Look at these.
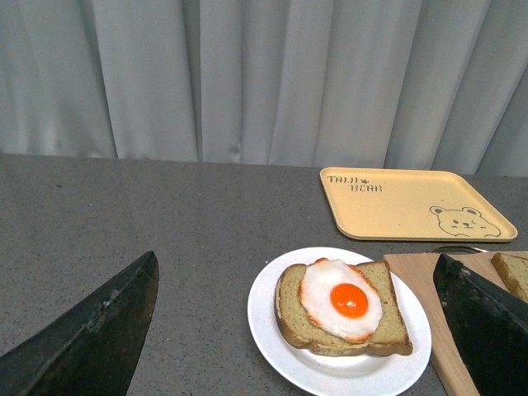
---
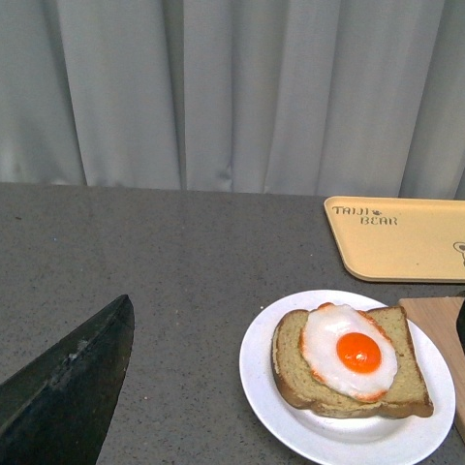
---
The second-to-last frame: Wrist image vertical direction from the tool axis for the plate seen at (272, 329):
down
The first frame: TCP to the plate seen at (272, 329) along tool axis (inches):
6
